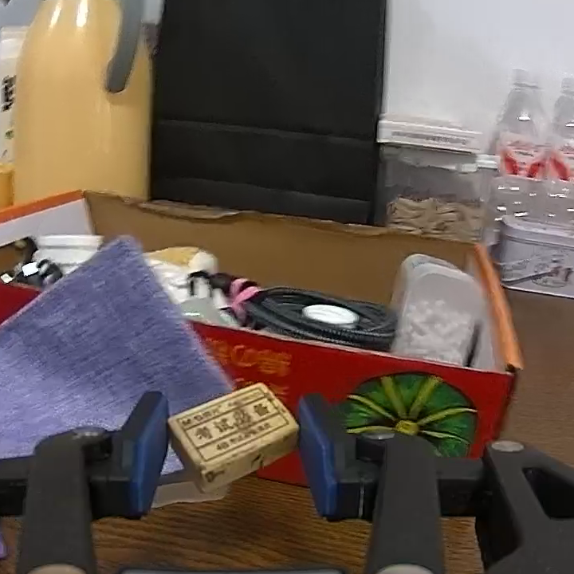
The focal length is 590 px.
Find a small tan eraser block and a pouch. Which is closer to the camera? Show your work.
Small tan eraser block: at (234, 435), depth: about 14.1 cm
Pouch: at (81, 354), depth: about 24.8 cm
Depths: 14.1 < 24.8
Closer to the camera: small tan eraser block
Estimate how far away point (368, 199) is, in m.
0.593
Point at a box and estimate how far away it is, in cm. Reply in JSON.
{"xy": [392, 394], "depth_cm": 21.6}
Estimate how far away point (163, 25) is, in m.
0.627
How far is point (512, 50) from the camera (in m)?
0.608
